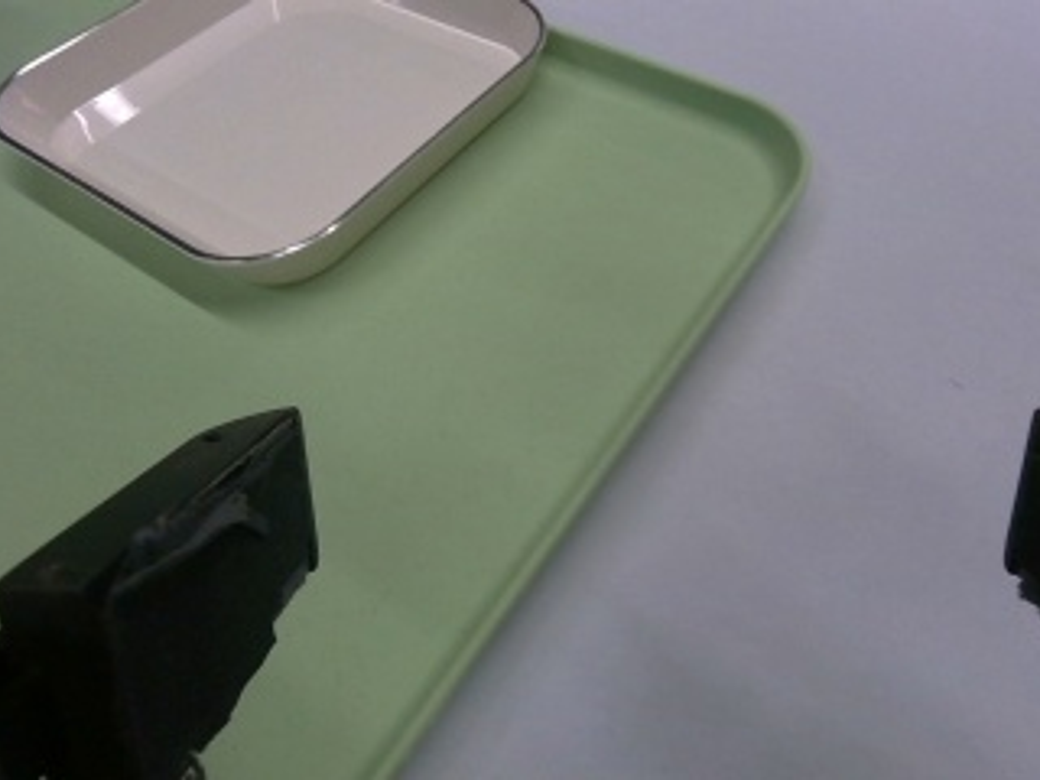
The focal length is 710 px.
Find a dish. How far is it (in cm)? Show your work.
Location: (264, 112)
Endpoints: (8, 143), (466, 143)
Apparent span = 466 - 8 = 458 px
Physical span ≈ 15.0 cm
Depth = focal length × physical span / apparent span = 710 × 15.0 / 458 = 23.3 cm
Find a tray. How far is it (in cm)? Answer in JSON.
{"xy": [446, 375], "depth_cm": 19.3}
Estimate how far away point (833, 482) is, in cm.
17.6
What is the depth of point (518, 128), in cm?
24.6
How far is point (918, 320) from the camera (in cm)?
20.2
